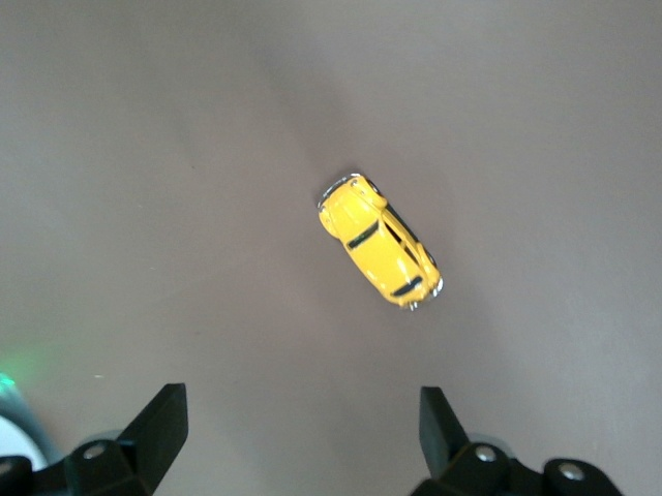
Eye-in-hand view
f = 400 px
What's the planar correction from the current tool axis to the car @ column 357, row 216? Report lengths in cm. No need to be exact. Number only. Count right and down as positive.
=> (3, -7)
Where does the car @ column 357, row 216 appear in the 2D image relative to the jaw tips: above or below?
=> above
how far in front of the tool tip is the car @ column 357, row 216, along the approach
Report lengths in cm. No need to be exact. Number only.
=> 13
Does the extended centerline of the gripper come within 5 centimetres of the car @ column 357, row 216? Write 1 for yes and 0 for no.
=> 0
